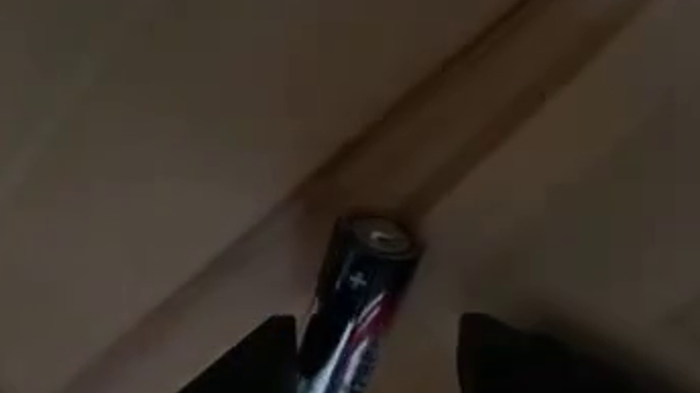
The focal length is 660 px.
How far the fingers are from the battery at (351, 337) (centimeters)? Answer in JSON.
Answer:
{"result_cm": 0.7}
